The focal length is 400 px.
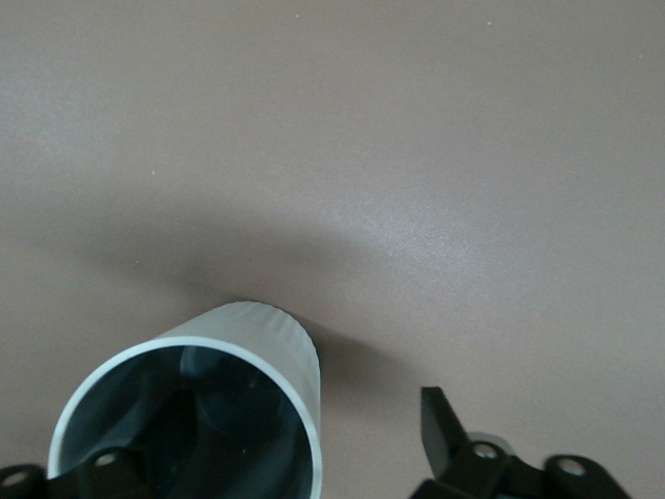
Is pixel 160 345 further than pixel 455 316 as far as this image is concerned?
No

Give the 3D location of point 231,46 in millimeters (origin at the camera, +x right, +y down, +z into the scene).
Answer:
(-56, -110, 215)

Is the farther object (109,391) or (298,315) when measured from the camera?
(298,315)

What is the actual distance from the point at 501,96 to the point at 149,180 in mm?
197

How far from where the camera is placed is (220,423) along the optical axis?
21.6cm

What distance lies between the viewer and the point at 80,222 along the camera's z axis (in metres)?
0.22

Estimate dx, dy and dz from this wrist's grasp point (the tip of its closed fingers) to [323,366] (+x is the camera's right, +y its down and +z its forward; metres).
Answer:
(0.005, 0.003, 0.057)

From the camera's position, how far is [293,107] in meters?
0.22

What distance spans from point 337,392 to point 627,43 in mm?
248

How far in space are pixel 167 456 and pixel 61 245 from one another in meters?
0.15

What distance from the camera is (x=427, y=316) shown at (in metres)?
0.22

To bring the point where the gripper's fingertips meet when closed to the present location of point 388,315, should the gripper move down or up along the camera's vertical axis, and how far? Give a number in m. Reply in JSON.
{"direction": "up", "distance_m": 0.025}

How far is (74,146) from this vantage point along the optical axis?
21.6 cm

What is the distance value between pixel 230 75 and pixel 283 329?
0.14 m

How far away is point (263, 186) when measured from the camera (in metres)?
0.22

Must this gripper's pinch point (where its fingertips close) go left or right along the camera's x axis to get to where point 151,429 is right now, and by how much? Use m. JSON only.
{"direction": "left", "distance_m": 0.045}

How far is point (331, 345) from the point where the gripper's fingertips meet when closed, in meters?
0.06

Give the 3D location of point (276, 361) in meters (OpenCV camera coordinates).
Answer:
(-0.020, 0.038, 0.138)

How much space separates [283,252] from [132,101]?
4.53 inches

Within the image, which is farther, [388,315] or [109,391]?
[388,315]

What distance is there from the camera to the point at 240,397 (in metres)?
0.22

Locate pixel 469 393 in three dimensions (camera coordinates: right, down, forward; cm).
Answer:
(7.4, 7.9, 22.1)

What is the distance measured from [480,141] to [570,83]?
0.194 ft

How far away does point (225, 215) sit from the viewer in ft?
0.71

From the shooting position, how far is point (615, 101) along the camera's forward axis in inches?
8.58
